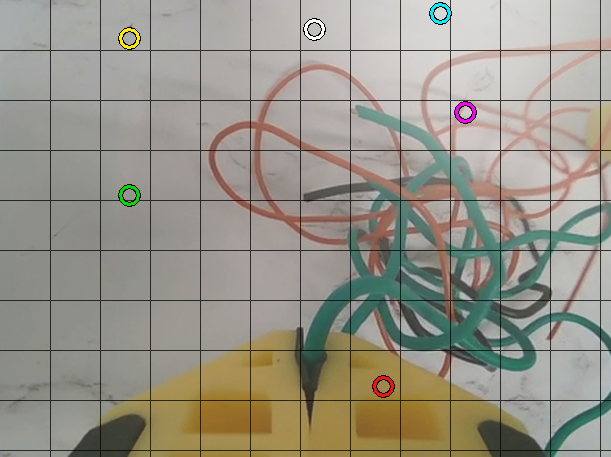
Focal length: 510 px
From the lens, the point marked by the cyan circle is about 0.201 meters away.
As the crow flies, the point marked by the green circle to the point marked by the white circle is 0.088 meters.
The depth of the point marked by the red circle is 0.074 meters.
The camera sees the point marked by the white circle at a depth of 0.181 meters.
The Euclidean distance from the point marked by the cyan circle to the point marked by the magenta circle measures 0.041 meters.
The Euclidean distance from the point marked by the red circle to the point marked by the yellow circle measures 0.135 meters.
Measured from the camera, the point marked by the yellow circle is 0.158 meters away.
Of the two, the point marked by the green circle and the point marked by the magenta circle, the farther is the point marked by the magenta circle.
